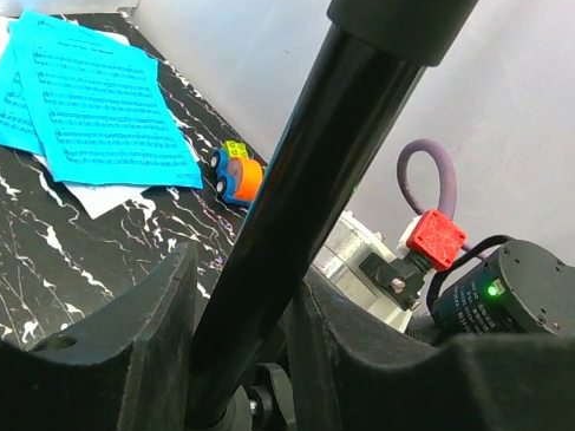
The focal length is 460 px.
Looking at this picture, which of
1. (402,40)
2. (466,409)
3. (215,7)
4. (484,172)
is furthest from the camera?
(215,7)

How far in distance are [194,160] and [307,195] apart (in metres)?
0.588

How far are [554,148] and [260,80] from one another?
42.5 centimetres

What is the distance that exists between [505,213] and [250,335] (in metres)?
0.609

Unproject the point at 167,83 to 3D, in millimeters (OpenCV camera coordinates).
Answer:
(-199, -218, 743)

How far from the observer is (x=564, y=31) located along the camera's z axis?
540 millimetres

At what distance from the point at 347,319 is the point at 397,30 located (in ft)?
0.172

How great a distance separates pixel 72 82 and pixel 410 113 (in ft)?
1.544

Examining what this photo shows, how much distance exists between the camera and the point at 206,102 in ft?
2.553

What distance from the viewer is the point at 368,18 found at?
7.4 centimetres

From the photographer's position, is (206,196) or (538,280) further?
(206,196)

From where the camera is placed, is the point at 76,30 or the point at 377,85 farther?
the point at 76,30

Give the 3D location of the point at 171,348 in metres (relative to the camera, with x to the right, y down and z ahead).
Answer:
(-0.019, 0.022, 0.074)

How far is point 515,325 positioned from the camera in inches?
8.52

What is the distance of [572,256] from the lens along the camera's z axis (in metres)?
0.620

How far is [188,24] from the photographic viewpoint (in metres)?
0.779

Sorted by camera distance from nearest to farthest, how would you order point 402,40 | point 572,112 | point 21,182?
point 402,40
point 21,182
point 572,112

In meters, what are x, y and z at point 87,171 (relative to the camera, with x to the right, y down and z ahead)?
(-0.237, -0.052, 0.530)

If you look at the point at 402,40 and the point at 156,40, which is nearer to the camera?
the point at 402,40

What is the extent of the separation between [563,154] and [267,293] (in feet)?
1.949

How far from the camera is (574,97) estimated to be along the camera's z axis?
0.559m

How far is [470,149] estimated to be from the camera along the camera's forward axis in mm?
634

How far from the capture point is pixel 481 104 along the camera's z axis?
60.8 centimetres
